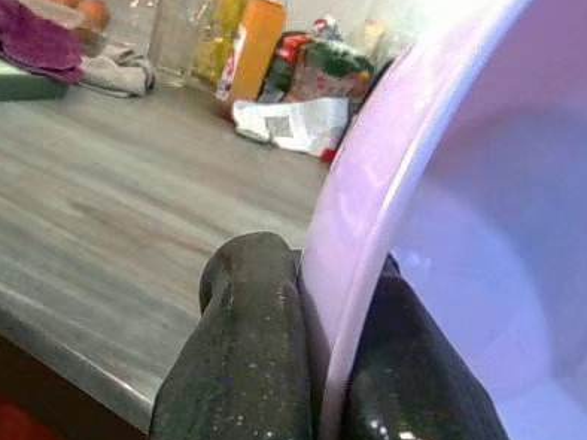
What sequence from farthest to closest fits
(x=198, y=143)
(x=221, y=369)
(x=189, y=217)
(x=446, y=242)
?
(x=198, y=143) → (x=189, y=217) → (x=446, y=242) → (x=221, y=369)

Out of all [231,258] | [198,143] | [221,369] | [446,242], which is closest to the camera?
[221,369]

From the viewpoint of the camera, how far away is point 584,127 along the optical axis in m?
0.13

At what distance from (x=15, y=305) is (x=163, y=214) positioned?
16.6cm

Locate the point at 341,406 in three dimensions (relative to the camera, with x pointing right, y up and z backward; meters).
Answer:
(0.005, -0.020, -0.065)

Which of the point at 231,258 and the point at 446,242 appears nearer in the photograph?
the point at 231,258

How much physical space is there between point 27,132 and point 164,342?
0.886 ft

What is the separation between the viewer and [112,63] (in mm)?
690

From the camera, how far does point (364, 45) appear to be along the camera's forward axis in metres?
0.85

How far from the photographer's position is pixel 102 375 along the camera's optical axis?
0.27m

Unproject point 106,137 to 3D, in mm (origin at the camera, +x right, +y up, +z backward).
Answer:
(-170, 75, -538)

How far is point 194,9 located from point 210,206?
1.430ft

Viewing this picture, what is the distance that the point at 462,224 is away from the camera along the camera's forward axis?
129mm

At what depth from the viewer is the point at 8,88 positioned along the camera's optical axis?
1.715 feet

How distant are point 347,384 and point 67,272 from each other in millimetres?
291

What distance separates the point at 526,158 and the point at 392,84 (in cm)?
6.1

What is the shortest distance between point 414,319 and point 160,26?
0.81 m

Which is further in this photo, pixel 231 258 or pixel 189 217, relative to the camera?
pixel 189 217

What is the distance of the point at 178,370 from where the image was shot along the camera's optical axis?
63 mm

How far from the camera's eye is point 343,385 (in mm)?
65

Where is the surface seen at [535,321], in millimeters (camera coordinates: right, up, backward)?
(55, -23, -145)

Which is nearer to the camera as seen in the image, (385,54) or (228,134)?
(228,134)

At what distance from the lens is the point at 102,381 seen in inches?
10.62
